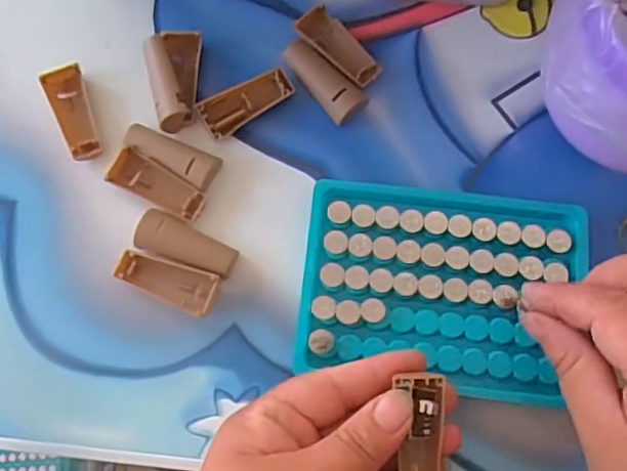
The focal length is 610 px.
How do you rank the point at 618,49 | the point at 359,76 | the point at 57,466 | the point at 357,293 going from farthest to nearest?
the point at 57,466
the point at 359,76
the point at 357,293
the point at 618,49

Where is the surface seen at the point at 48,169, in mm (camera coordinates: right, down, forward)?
(-136, -34, 312)

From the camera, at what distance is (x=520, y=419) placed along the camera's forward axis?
10.95 inches

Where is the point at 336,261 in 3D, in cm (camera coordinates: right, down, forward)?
(1.1, 1.2, 28.6)

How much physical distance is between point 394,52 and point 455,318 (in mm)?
145

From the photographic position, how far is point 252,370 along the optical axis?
290 millimetres

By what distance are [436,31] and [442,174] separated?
82mm

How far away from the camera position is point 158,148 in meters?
0.306

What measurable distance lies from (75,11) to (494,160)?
24.1 centimetres

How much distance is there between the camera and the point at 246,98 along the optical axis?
31.2 cm

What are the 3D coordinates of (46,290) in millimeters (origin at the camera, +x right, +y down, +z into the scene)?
(-131, 27, 298)

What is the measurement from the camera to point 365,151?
1.028 ft

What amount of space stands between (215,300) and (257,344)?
30mm

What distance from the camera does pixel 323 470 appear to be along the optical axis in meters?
0.220

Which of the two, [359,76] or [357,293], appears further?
[359,76]

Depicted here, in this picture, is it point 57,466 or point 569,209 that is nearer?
point 569,209

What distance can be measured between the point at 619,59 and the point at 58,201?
0.262 m

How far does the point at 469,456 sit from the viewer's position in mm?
278

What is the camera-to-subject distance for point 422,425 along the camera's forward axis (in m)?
0.248

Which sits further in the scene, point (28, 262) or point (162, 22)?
point (162, 22)

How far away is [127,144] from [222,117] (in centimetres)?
5.0

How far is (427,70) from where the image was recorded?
323mm

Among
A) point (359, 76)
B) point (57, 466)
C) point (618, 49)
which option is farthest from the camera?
point (57, 466)
